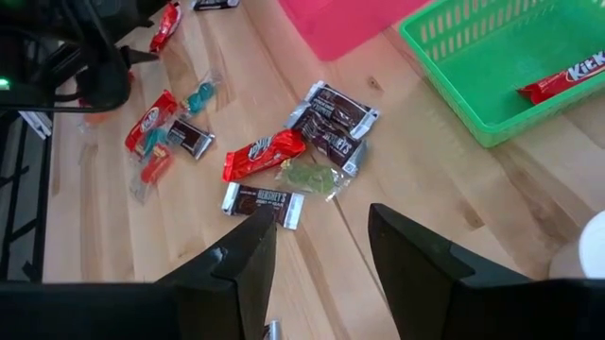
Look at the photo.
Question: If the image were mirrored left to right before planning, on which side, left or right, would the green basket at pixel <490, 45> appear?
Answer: left

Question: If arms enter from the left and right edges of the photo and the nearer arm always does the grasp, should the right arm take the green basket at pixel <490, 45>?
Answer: yes

